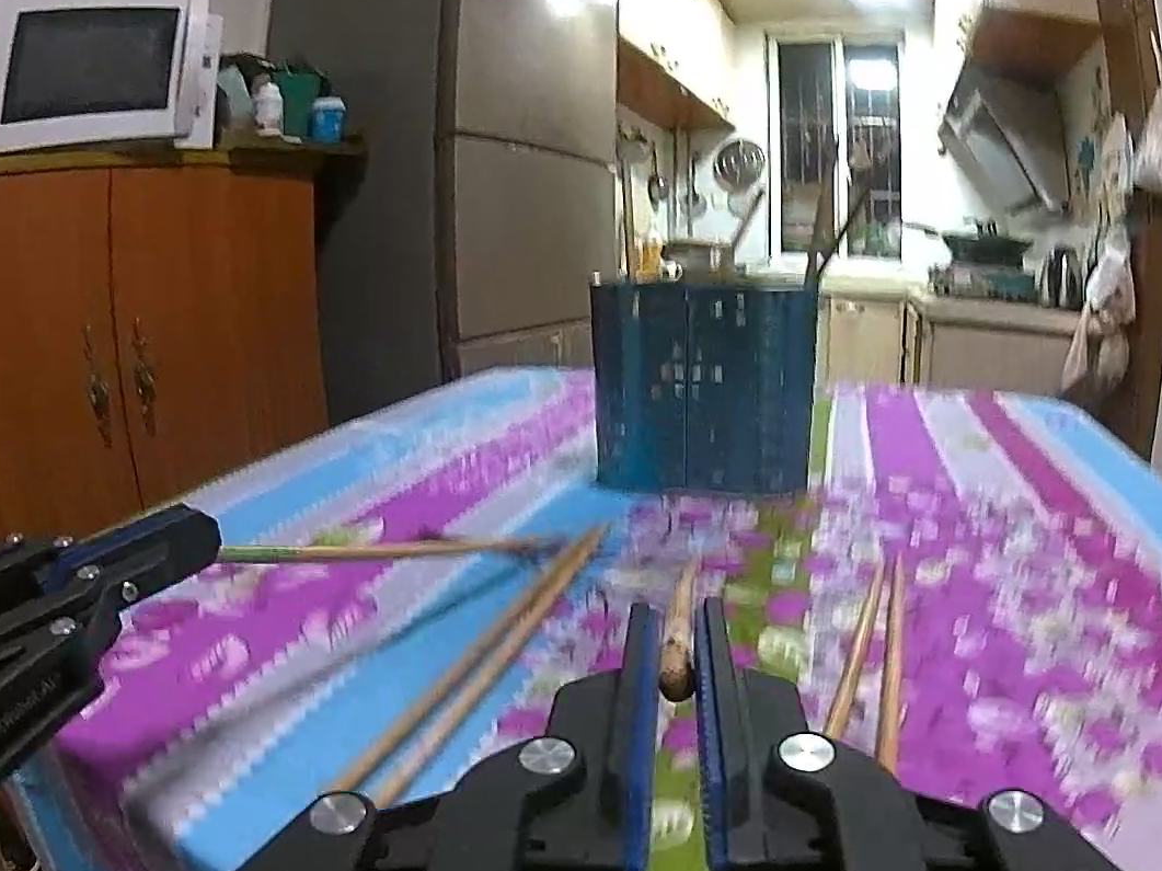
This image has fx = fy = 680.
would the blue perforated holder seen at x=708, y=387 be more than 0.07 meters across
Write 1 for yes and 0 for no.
1

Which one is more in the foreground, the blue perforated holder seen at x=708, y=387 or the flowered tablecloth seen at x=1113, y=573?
the flowered tablecloth

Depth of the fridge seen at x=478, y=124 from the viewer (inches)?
38.7 inches

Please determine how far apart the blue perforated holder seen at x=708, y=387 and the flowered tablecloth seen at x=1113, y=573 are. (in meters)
0.267 meters

